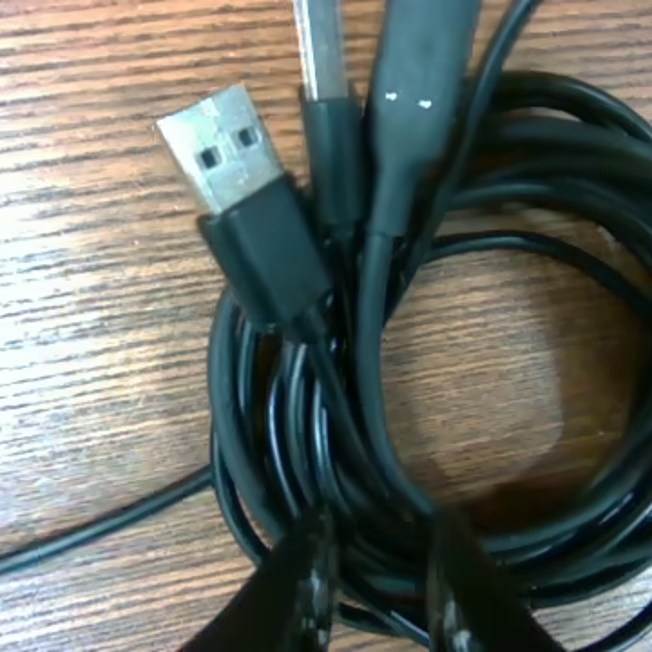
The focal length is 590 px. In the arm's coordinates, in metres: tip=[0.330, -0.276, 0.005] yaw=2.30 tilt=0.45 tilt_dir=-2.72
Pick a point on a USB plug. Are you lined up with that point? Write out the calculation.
USB plug: at (254, 225)
Where the gripper would land: (375, 520)
Error right in the image: about -0.020 m
Error up in the image: about 0.047 m
Image right, in the arm's axes = (cos(yaw), sin(yaw)) = (cos(2.30), sin(2.30)) = (-0.666, 0.746)
Image up, in the arm's axes = (-sin(yaw), cos(yaw)) = (-0.746, -0.666)
Move = error right * image right + error up * image up = -0.020 * (-0.666, 0.746) + 0.047 * (-0.746, -0.666) = (-0.022, -0.046) m
Goal = tip + move = (0.330, -0.276) + (-0.022, -0.046) = (0.308, -0.322) m
Length of the move = sqrt((-0.022)^2 + (-0.046)^2) = 0.051 m
Lined up (within 0.02 m)? 0.051 >= 0.02, so no
